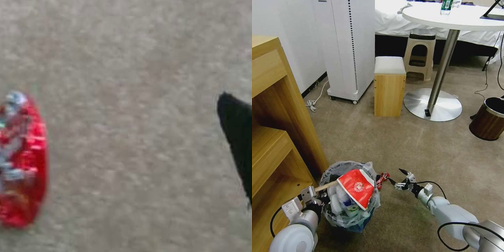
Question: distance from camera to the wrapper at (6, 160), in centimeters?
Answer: In this image, the depth of the wrapper at (6, 160) is roughly 16.3cm.

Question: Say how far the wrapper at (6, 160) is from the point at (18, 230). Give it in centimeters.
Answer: A string stretched from the wrapper at (6, 160) to the point at (18, 230) would measure 4.2cm.

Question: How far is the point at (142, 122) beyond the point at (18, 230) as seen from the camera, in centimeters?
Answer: From the camera, the point at (142, 122) is more distant than the point at (18, 230) by 6.4cm.

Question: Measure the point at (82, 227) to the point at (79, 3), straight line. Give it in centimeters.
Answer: The distance separating the point at (82, 227) and the point at (79, 3) is roughly 22.8cm.

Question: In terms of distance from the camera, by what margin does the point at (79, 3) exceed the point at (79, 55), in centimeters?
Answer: With the point at (79, 55) set to zero depth, the point at (79, 3) sits at 6.3cm.

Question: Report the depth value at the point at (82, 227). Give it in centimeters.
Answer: The camera sees the point at (82, 227) at a depth of 19.6cm.

